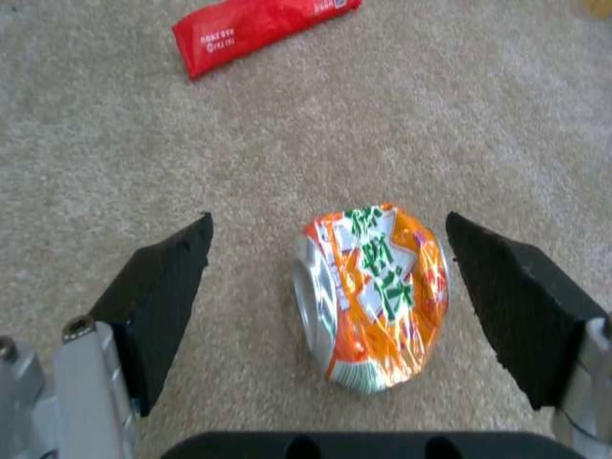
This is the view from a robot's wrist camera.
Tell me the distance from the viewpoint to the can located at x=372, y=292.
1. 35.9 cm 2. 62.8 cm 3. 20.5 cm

3

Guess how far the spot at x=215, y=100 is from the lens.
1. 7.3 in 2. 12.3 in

2

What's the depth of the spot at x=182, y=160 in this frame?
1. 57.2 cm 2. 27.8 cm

2

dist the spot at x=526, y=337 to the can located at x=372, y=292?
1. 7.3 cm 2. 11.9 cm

2

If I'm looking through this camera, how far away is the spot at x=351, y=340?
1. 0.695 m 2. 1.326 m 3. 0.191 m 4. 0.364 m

3

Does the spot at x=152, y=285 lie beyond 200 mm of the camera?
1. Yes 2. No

2

